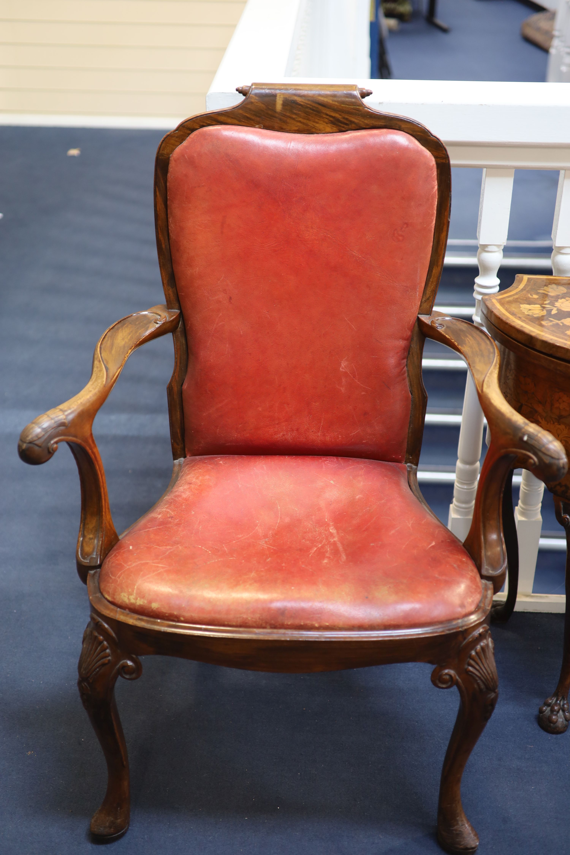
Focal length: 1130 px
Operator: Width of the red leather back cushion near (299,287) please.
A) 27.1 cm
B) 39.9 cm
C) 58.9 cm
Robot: B) 39.9 cm
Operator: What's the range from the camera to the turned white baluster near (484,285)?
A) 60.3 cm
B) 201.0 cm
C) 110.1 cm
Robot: B) 201.0 cm
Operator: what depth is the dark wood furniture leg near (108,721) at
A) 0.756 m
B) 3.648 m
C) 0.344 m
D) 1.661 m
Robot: D) 1.661 m
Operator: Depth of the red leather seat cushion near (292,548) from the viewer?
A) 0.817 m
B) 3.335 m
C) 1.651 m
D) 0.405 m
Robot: C) 1.651 m
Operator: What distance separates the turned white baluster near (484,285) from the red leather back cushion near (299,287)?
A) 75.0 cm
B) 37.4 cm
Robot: B) 37.4 cm
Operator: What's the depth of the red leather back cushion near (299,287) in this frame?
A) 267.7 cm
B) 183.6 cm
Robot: B) 183.6 cm
